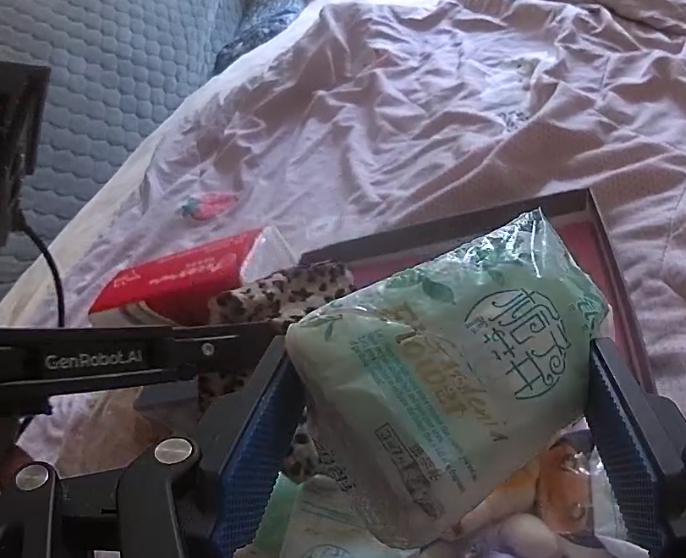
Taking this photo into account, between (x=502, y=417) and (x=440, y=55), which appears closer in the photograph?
(x=502, y=417)

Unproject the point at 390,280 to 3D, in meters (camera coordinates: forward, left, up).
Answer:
(0.116, -0.010, 0.000)

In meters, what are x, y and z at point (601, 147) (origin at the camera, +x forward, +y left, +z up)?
(0.389, -0.215, 0.108)

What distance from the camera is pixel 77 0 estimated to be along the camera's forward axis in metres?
1.021

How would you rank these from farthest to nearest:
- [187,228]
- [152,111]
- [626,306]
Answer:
[152,111]
[187,228]
[626,306]

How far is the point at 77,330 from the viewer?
0.133 m

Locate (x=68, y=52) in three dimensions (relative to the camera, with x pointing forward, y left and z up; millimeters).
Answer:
(983, 646, 468)

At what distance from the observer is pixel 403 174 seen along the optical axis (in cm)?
50.7

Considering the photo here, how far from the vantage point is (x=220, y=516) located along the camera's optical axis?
76 mm

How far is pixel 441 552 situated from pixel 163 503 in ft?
0.540

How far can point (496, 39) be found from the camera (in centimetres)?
66.2

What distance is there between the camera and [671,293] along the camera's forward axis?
0.258m

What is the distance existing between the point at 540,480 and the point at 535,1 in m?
0.692

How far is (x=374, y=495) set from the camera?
0.101m

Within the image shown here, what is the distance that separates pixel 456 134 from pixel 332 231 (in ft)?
0.523

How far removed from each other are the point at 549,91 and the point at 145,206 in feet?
1.896

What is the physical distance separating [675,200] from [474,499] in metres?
0.306

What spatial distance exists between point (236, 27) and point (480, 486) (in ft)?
5.763

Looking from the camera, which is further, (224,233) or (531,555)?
(224,233)

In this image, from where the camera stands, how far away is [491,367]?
0.332 ft

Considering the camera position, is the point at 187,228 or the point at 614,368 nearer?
the point at 614,368

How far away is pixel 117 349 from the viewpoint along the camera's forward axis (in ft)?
0.467

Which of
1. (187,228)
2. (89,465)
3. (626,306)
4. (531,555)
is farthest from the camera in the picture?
(187,228)
